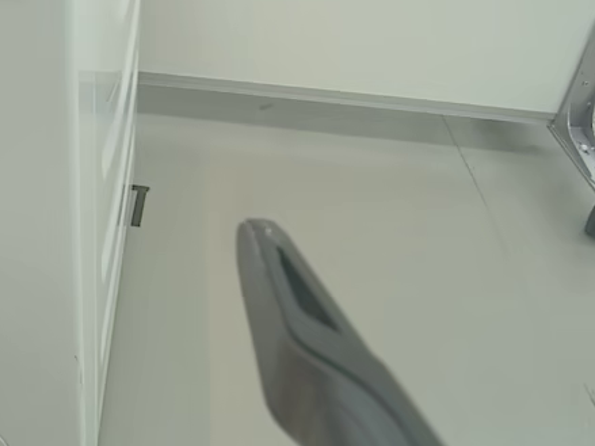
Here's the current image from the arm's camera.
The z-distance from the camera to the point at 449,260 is 0.841 m.
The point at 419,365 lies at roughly 0.701 m from the camera.
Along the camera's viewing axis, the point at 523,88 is 0.972 m out.
